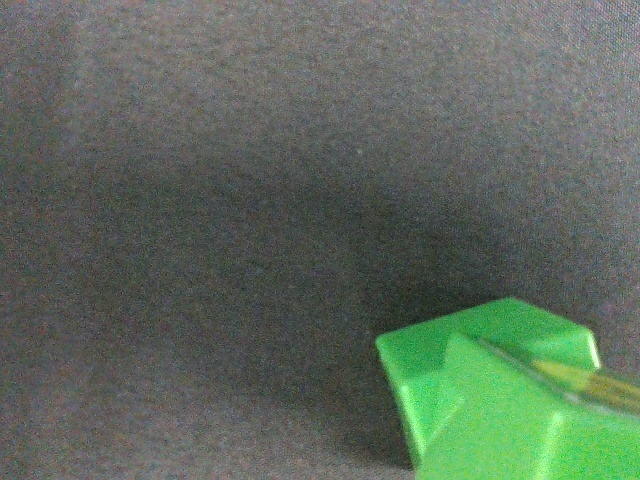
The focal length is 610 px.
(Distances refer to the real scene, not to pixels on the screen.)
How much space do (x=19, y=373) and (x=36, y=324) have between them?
0.012 m

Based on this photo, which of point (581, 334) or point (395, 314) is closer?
point (581, 334)

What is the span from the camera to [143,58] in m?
0.135

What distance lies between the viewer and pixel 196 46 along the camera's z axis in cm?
13.5

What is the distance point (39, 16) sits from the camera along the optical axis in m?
0.135

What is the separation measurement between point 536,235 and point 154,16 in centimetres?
9.7

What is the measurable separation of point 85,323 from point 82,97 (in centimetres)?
5.0

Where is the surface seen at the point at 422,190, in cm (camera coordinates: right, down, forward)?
(2.2, -1.1, 13.5)

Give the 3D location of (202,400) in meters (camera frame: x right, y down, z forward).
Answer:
(-0.026, 0.035, 0.135)

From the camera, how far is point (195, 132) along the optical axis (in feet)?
0.444

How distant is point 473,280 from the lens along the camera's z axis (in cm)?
13.4

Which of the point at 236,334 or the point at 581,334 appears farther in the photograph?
the point at 236,334

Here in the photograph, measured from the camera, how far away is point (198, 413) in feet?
0.444

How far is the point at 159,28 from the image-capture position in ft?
0.443

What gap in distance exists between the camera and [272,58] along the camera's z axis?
0.442 feet

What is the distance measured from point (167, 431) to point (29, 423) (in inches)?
1.21

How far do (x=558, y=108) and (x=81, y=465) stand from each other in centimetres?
13.1

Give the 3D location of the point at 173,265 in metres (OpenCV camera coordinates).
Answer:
(-0.033, 0.005, 0.135)

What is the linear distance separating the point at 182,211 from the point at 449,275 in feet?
0.200

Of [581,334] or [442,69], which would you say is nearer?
[581,334]

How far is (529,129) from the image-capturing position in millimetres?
134
